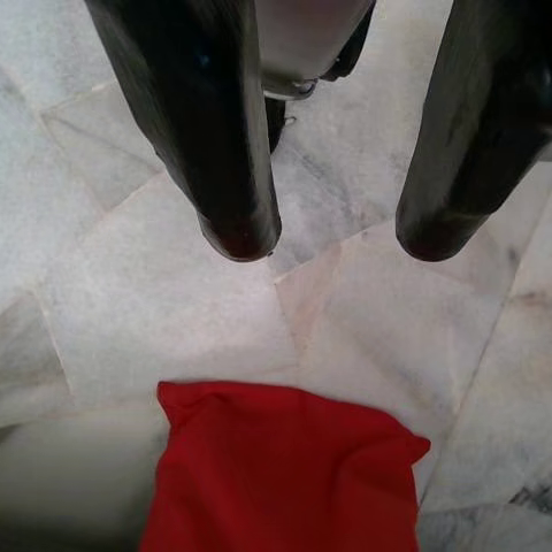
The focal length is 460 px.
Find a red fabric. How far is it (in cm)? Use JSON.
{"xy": [268, 468], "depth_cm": 49.3}
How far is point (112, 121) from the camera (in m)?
0.562
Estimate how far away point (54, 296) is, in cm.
57.3
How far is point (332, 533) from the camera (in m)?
0.428
